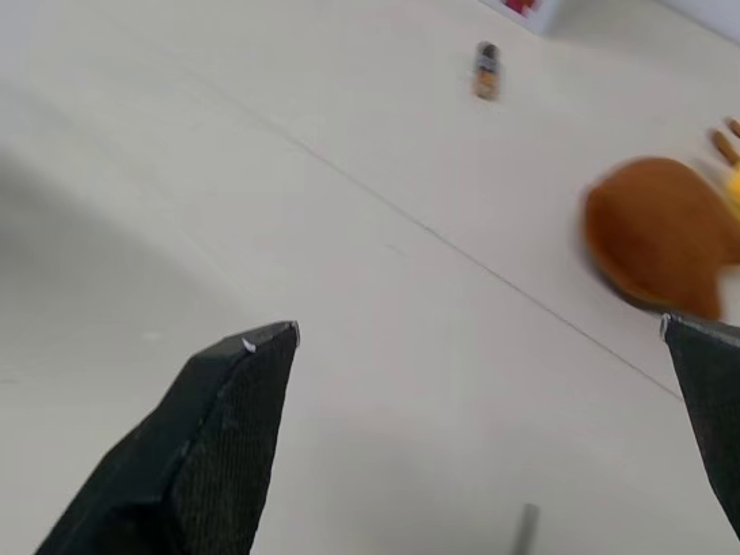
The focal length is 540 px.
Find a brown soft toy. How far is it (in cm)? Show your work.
Location: (661, 236)
Opposite edges: (606, 177), (719, 297)
Size in pixels = √((719 - 606)² + (297 - 177)²) = 165 px
Actual size ≈ 9.1 cm
Depth = focal length × actual size / size in pixels = 540 × 9.1 / 165 = 29.8 cm
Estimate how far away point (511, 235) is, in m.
0.31
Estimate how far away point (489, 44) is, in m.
0.39
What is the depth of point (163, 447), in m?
0.06
